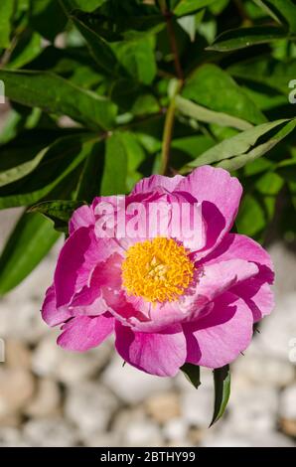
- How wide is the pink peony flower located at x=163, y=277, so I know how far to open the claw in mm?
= 109
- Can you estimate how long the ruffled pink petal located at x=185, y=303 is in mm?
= 70
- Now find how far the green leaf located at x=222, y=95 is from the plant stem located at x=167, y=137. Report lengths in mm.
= 38
